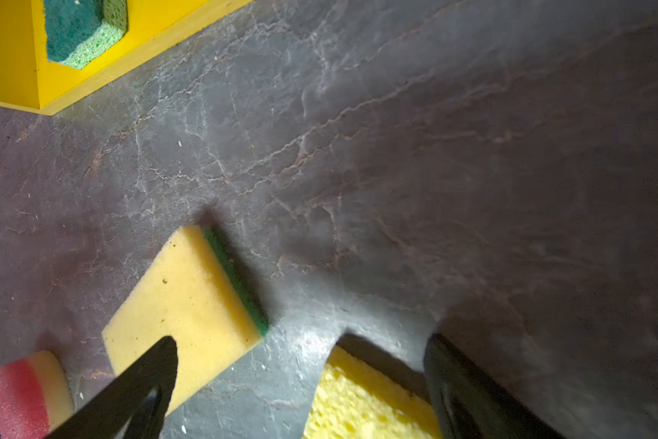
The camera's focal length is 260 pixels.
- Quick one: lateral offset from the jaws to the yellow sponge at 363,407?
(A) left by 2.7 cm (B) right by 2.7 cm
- B
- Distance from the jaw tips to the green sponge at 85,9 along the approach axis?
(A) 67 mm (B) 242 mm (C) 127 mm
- C
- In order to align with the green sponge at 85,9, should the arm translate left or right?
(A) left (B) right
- A
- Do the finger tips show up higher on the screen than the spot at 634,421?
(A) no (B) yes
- B
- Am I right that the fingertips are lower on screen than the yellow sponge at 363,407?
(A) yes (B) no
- B
